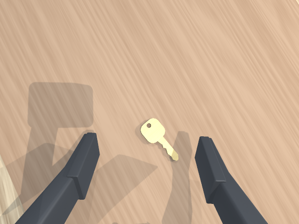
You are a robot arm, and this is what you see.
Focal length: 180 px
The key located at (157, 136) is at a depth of 0.151 metres.
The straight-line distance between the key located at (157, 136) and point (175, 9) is 0.134 metres.
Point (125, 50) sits 0.165 metres from the camera.
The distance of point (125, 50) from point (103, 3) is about 0.053 metres.
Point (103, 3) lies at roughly 0.170 metres from the camera.
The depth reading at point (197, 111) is 0.167 metres.
